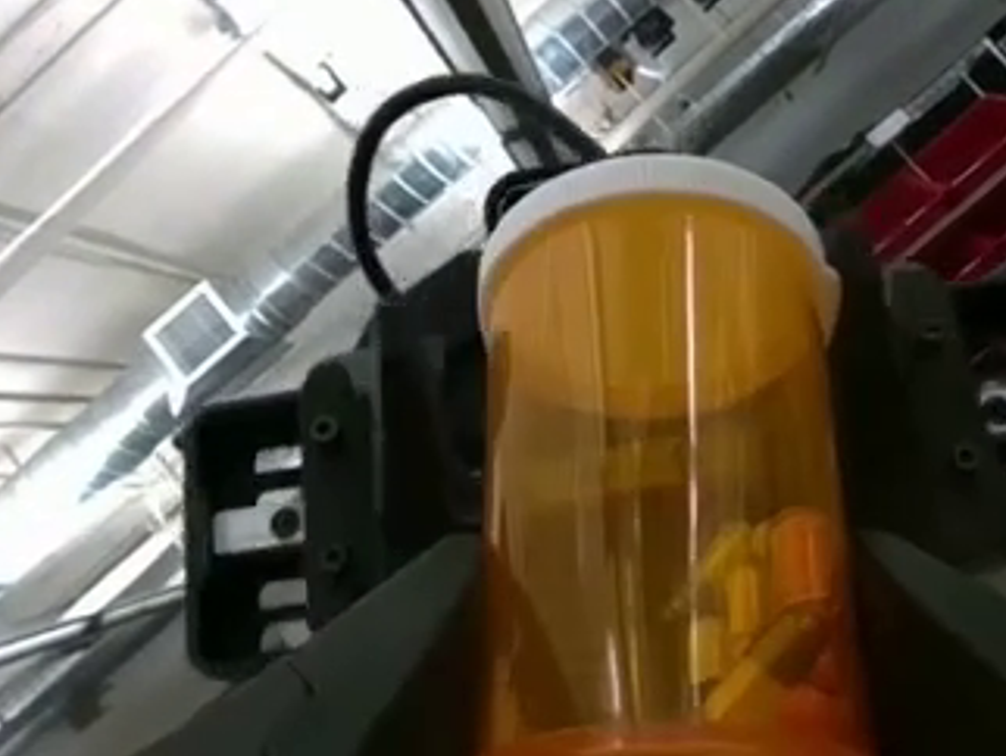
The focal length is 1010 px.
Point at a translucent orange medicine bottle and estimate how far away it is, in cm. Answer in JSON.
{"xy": [676, 738], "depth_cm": 8.4}
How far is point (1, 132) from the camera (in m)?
2.84
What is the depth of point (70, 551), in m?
4.67
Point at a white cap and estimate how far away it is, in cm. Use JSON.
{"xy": [623, 176], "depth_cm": 11.0}
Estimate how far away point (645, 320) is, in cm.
10.3
